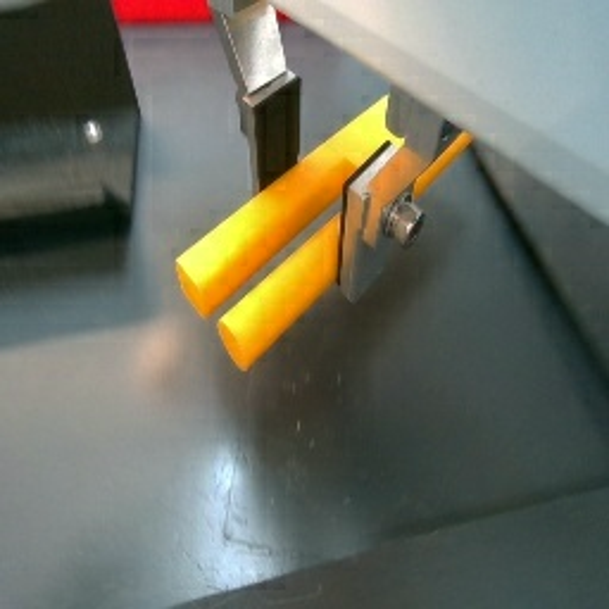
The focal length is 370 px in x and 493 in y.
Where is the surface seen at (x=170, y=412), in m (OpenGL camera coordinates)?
(-0.053, -0.034, -0.153)

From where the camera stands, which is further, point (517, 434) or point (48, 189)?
point (48, 189)

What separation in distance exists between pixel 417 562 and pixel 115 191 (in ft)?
0.643

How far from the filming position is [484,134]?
66 mm

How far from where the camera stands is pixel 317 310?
0.583 feet

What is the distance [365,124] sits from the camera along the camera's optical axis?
18.2cm

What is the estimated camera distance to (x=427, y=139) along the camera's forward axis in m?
0.104

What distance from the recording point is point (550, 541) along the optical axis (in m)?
0.117

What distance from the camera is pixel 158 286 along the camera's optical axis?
0.598 feet

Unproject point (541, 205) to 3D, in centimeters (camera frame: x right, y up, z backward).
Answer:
(12.6, 3.8, -18.9)

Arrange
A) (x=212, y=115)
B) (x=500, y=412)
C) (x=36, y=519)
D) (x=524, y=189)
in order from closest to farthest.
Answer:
1. (x=36, y=519)
2. (x=500, y=412)
3. (x=524, y=189)
4. (x=212, y=115)

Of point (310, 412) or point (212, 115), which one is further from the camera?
point (212, 115)

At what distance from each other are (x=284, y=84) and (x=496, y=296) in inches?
5.01

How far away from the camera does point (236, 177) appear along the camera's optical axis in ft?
0.725

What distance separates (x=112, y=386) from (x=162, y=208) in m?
0.084

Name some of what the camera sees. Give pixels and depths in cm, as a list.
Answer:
- yellow-orange bar [279, 217]: 15.3 cm

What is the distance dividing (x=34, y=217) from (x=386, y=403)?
6.60 inches

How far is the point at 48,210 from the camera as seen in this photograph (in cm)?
16.0
